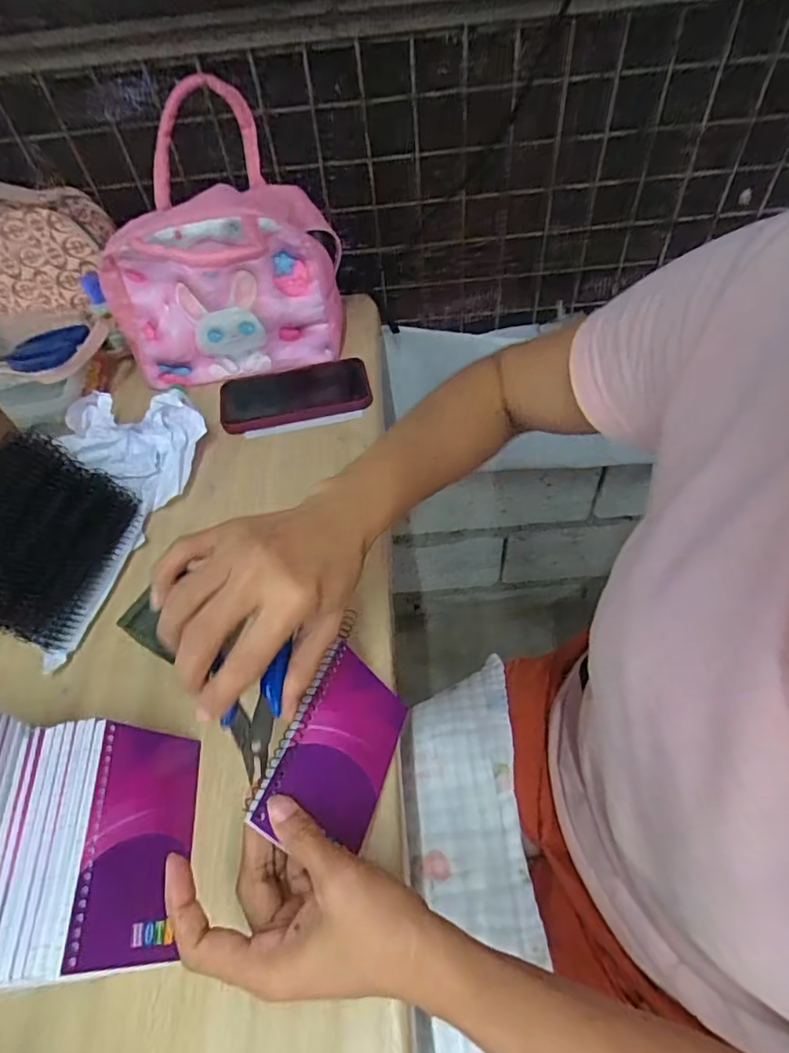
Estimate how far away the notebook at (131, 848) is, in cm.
34.5
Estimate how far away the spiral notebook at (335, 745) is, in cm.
36.1
